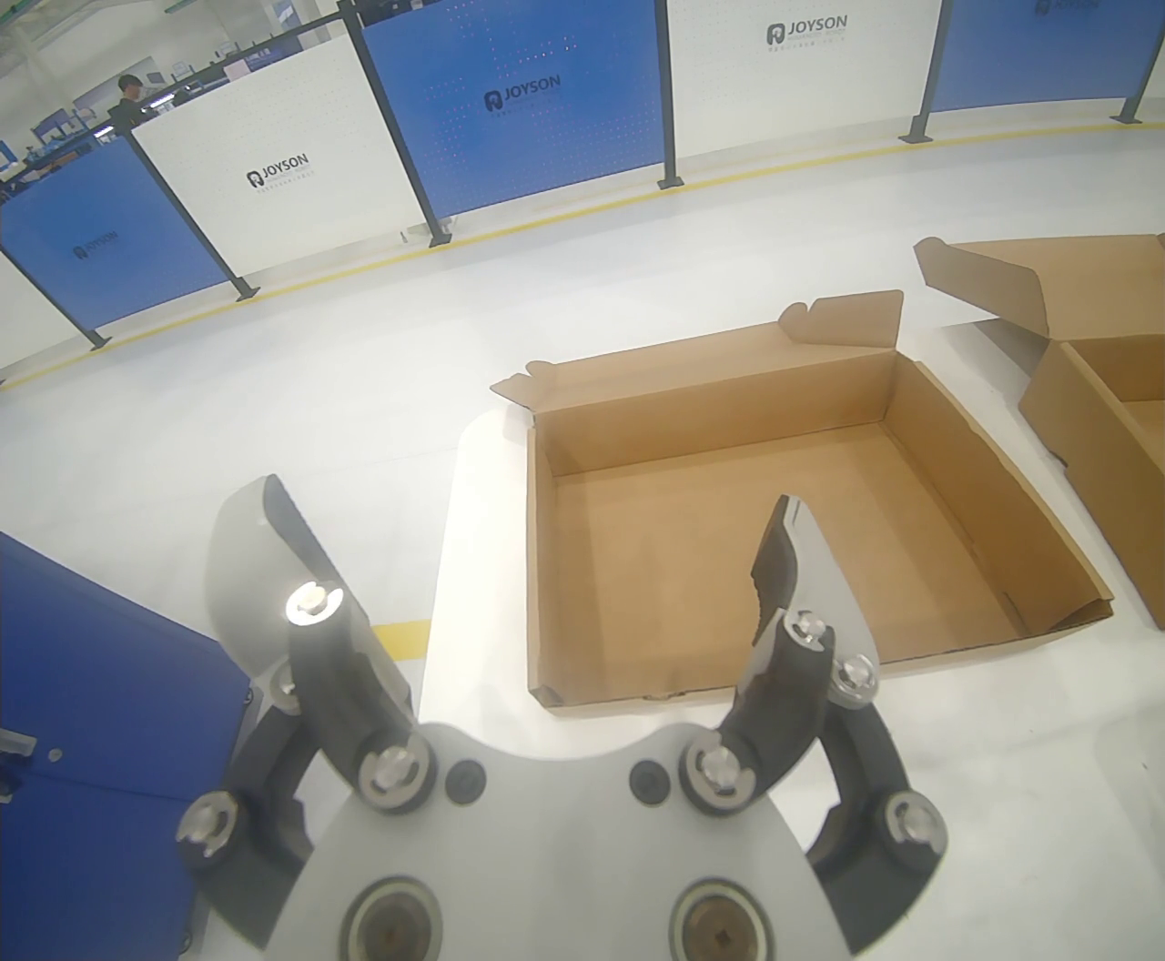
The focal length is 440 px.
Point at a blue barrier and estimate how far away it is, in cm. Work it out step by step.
Location: (511, 98)
Opposite edges: (397, 120), (657, 55)
Apparent size = sqrt((657 - 397)**2 + (120 - 55)**2) = 268 px
True size ~ 143.8 cm
Depth = focal length * true size / apparent size = 440 * 143.8 / 268 = 236.1 cm
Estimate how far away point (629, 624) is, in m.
0.32
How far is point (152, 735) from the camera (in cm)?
79.3
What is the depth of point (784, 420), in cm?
38.4
